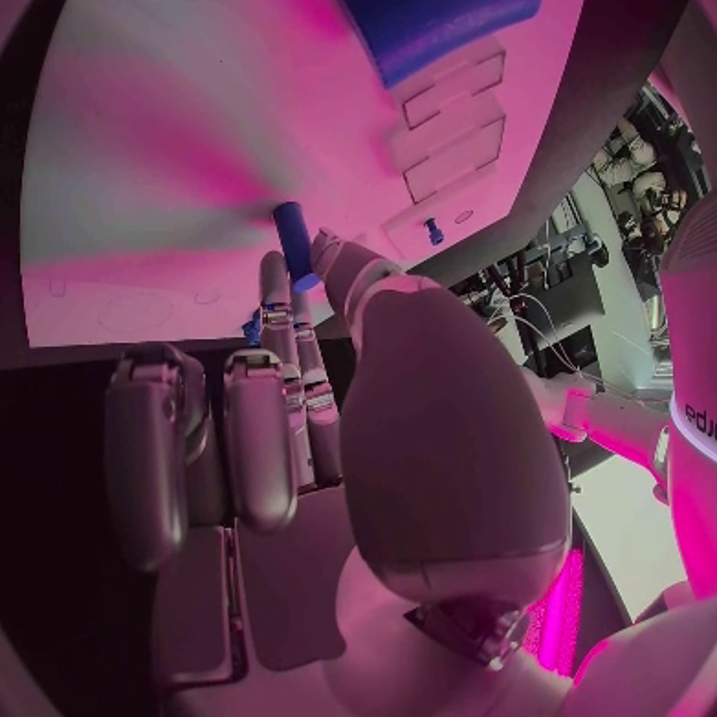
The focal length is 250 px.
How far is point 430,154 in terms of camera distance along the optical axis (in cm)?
11.5

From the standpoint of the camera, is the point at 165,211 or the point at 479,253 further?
the point at 479,253

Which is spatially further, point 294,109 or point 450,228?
point 450,228

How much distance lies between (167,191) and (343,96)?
89mm

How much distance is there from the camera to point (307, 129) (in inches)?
3.69

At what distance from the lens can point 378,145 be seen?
0.120 metres

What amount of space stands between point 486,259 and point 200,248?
599 mm

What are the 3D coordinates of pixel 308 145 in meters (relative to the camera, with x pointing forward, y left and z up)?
(0.103, 0.025, 0.084)

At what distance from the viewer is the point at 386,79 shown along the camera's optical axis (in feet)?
0.184

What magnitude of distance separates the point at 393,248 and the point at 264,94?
0.198 m

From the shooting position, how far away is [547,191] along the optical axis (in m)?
0.278

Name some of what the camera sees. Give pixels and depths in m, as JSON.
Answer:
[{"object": "peg", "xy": [292, 241], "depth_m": 0.121}, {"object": "board", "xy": [165, 142], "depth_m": 0.065}]

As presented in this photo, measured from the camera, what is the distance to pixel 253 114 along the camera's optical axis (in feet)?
0.249

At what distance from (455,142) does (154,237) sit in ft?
0.570

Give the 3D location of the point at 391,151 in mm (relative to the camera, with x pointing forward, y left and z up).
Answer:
(124, -19, 97)

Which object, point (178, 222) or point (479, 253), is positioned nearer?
point (178, 222)

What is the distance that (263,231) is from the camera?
14.8 centimetres

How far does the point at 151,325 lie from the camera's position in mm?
176
